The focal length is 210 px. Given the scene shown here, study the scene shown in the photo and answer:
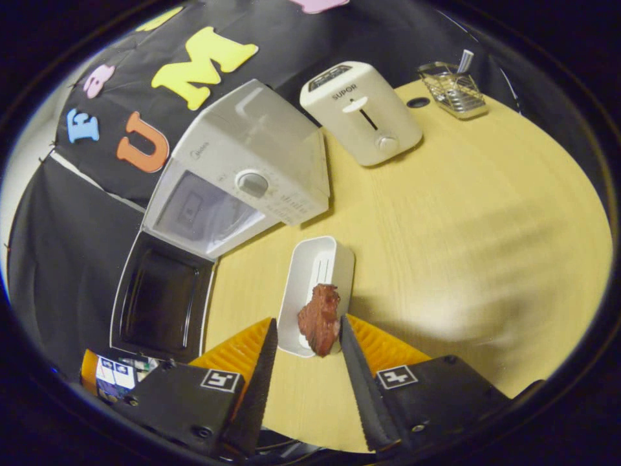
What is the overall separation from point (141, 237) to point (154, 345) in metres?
0.311

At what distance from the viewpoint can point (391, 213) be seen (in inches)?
10.87

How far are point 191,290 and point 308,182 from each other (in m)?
0.426

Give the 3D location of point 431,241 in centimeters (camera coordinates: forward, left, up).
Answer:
(21.7, -14.7, -1.0)

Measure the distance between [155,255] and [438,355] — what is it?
588mm

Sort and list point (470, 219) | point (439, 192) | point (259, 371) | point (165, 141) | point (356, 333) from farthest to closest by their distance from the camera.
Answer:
point (165, 141) > point (439, 192) > point (470, 219) > point (356, 333) > point (259, 371)

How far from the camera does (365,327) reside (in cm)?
12.3

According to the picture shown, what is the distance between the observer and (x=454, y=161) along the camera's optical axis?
23.2 cm

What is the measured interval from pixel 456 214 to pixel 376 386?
9.19 inches

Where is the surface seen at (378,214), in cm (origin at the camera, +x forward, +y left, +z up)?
(28.9, -10.1, 3.1)

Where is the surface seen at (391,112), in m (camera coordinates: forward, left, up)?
(0.227, -0.117, 0.193)

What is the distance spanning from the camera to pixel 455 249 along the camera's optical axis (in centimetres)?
19.1

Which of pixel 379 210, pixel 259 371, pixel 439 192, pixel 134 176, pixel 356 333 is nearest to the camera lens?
pixel 259 371

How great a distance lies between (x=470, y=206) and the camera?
0.195m

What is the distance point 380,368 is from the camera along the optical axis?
2.94 inches

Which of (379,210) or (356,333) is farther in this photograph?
(379,210)

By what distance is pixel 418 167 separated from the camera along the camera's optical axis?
27.5cm

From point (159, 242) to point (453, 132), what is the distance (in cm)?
69.2

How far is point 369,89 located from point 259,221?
0.335 meters

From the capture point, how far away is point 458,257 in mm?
185

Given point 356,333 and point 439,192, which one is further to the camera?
point 439,192

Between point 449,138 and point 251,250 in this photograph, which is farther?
point 251,250

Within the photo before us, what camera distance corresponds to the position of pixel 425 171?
0.864 feet
